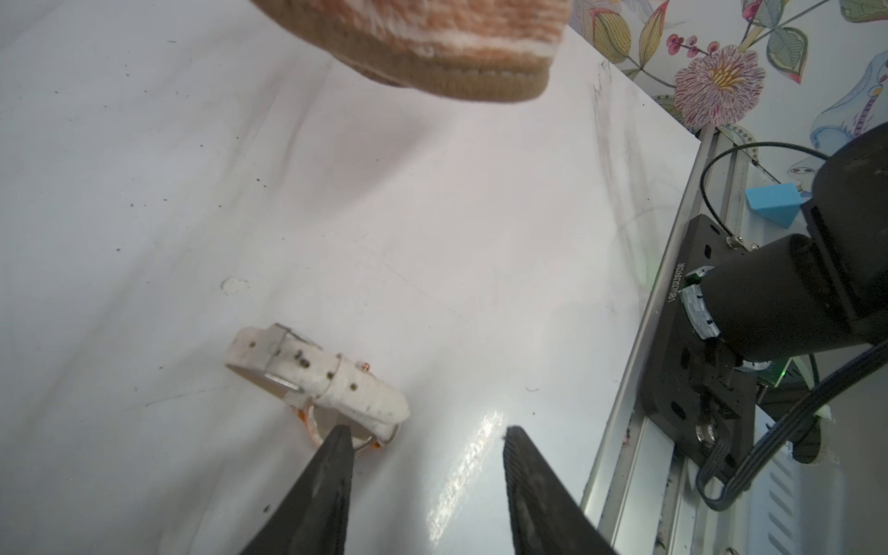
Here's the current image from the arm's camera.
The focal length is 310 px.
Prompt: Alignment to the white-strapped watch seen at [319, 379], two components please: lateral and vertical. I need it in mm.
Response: 30 left, then 30 up

